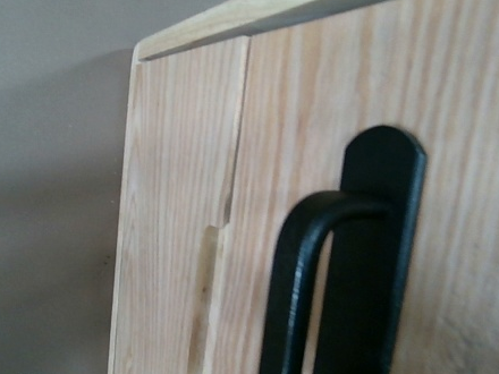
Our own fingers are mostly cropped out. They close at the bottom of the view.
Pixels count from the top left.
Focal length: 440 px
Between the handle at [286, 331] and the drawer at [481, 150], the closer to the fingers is the handle.
